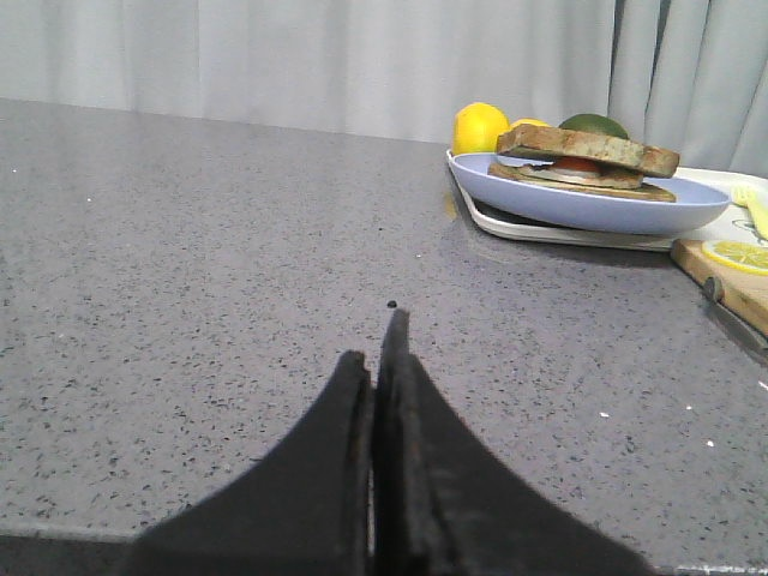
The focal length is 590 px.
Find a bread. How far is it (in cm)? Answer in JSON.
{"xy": [588, 147], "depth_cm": 46.5}
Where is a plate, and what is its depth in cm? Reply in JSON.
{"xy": [576, 204], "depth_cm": 40.8}
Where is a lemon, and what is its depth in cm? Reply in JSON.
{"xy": [480, 126], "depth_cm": 62.3}
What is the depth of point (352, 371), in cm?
11.2
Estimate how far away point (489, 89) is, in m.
0.757
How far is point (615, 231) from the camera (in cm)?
42.1
